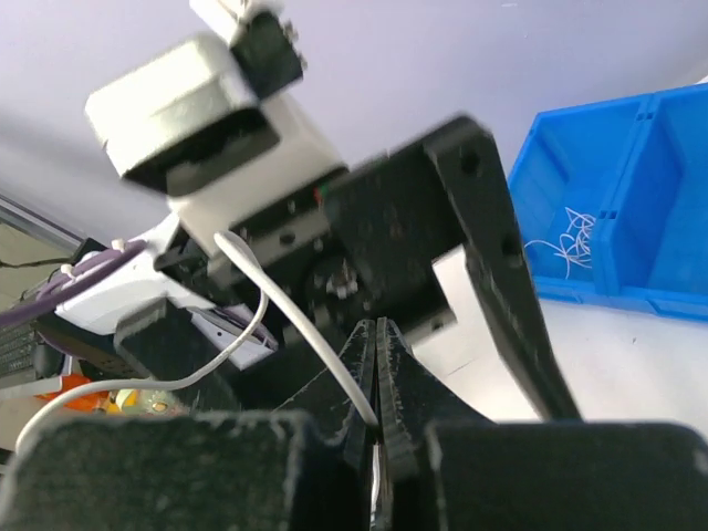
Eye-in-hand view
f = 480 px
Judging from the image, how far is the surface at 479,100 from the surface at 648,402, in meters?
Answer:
From the surface at 479,100 to the surface at 648,402 it is 0.450 m.
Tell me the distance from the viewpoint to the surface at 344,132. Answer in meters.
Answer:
The photo places the surface at 344,132 at a depth of 0.694 m.
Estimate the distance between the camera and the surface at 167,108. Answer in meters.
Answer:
The depth of the surface at 167,108 is 0.133 m.
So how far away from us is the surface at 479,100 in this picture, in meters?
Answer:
In camera coordinates, the surface at 479,100 has a depth of 0.679 m.
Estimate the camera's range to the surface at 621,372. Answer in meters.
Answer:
The depth of the surface at 621,372 is 0.495 m.
